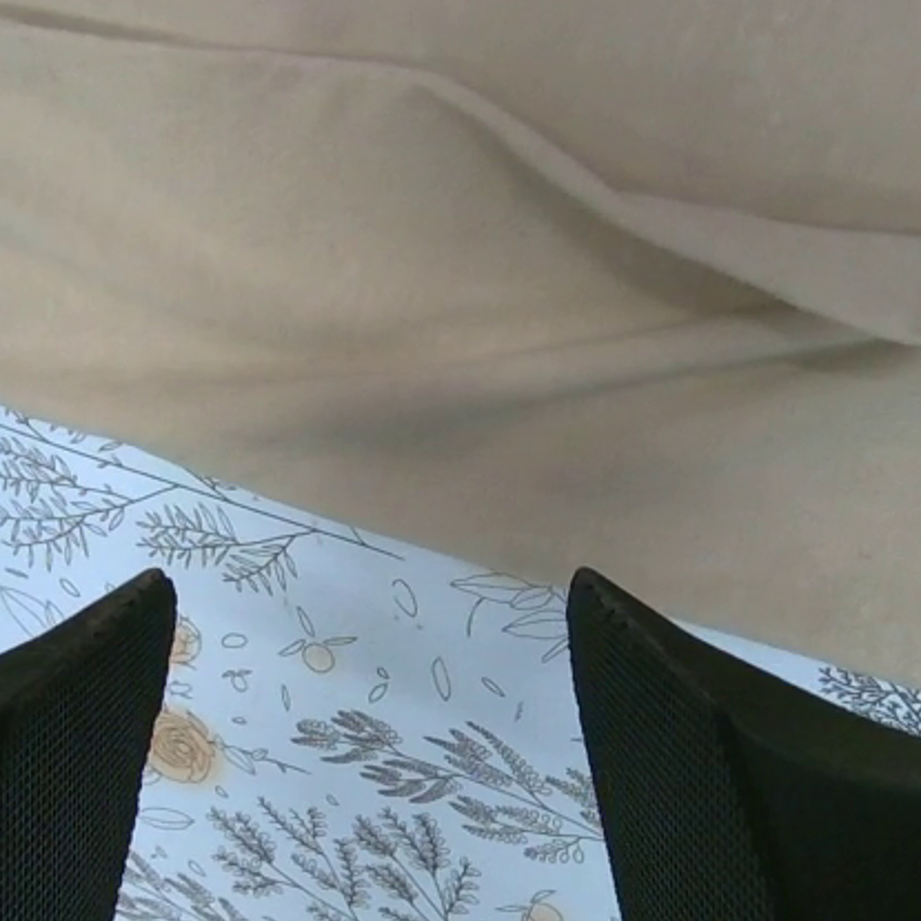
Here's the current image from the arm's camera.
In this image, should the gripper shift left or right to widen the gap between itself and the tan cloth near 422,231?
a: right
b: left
b

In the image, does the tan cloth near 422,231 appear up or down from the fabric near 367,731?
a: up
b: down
a

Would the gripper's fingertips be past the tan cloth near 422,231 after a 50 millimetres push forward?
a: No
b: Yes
a

